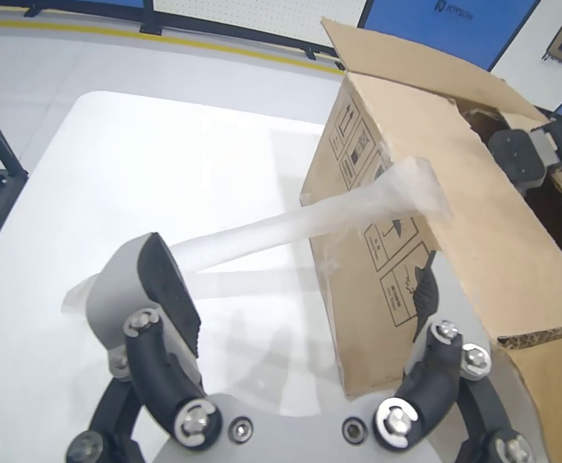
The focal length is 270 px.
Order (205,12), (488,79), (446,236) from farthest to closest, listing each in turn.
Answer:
(205,12)
(488,79)
(446,236)

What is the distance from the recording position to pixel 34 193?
279 millimetres

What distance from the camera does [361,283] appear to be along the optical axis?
201 millimetres

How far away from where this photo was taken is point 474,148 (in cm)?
20.8

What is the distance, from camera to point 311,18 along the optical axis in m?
1.909

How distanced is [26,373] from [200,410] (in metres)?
0.220

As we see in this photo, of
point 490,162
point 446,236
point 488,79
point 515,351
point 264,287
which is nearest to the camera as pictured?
point 515,351

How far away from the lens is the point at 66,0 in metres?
1.701

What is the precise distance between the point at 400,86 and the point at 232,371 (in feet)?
0.962

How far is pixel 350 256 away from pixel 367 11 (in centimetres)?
238.9

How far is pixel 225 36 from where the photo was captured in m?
1.979

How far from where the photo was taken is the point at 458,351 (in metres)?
0.073

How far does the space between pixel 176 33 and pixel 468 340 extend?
244.0 cm

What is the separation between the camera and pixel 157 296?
0.094 metres

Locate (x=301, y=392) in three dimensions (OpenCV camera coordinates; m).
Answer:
(0.017, 0.135, 0.219)

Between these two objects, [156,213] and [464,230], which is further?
[156,213]

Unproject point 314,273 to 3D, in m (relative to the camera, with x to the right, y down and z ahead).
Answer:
(0.037, 0.045, 0.291)

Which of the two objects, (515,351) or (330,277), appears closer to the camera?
(515,351)

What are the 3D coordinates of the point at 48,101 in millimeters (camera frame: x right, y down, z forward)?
(-1074, -601, 1257)

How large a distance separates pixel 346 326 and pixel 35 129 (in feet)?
4.950

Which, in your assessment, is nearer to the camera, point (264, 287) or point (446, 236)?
point (446, 236)

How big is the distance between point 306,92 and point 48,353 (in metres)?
1.933

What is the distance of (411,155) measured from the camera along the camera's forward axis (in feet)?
0.578
